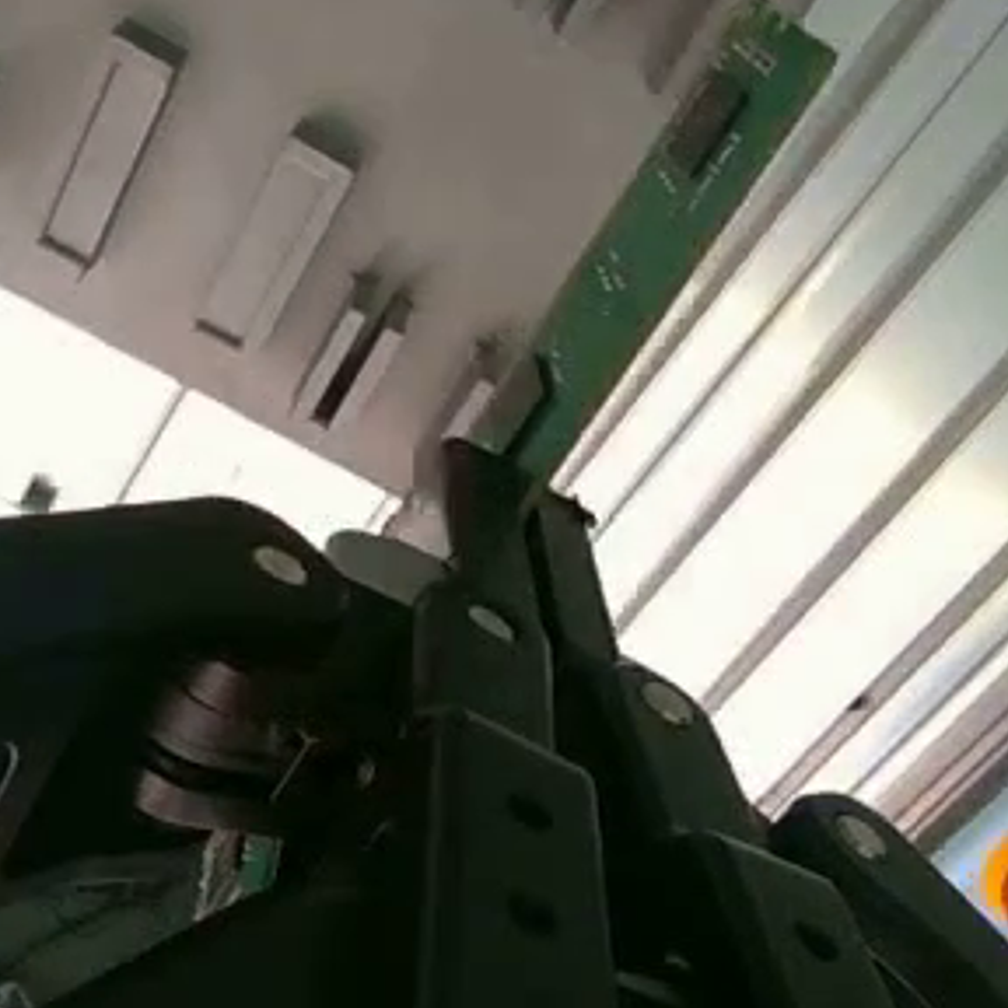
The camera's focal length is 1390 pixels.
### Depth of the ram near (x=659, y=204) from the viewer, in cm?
16.4

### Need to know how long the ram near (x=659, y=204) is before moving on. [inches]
2.3

